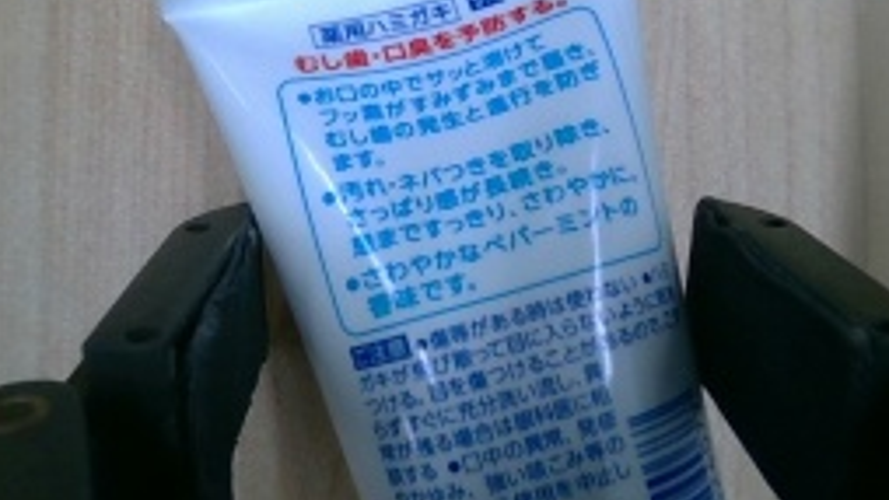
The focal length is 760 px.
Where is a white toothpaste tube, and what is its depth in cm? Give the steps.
Position in the image: (414, 54)
Endpoints: (296, 313), (668, 248)
Apparent size = √((668 − 296)² + (313 − 248)²) = 378 px
Physical size ≈ 4.5 cm
Distance = focal length × physical size / apparent size = 760 × 4.5 / 378 = 9.0 cm
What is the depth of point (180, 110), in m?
0.106
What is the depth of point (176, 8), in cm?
9.6
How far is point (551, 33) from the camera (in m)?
0.094
